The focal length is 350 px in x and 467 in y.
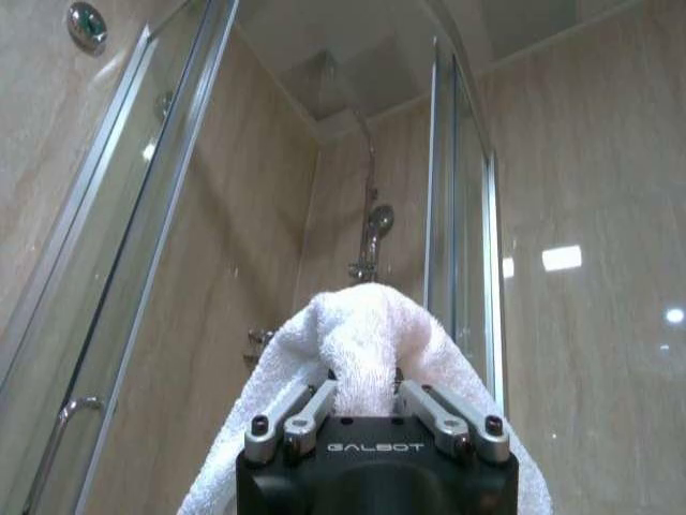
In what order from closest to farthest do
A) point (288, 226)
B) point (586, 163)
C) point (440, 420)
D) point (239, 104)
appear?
point (440, 420) → point (586, 163) → point (239, 104) → point (288, 226)

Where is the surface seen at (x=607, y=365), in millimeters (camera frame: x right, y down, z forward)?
(648, 191, 863)

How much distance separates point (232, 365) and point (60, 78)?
0.790 m

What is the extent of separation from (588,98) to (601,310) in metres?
0.542

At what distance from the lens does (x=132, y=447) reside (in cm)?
95.1

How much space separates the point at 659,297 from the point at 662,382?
0.157m

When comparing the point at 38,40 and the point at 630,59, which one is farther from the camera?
the point at 630,59

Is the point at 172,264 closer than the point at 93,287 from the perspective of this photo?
No

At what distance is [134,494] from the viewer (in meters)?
0.946

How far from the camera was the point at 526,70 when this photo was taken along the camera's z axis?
1.281 meters

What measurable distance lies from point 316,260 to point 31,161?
949mm

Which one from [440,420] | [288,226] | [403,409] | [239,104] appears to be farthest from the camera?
[288,226]

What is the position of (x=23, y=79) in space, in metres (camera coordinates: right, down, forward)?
(-0.777, -0.329, 0.841)

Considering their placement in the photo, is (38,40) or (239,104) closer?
(38,40)

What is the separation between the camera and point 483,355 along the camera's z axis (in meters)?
0.988

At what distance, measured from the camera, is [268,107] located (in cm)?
150.1

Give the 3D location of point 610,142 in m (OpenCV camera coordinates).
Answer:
(0.786, -0.269, 1.035)

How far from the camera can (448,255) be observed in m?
0.743

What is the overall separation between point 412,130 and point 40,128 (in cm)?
120.3

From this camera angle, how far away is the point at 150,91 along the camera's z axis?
1029 millimetres

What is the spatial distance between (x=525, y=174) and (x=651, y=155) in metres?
0.313

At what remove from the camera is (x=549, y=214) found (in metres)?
1.067

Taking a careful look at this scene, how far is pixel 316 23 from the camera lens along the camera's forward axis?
1180 millimetres
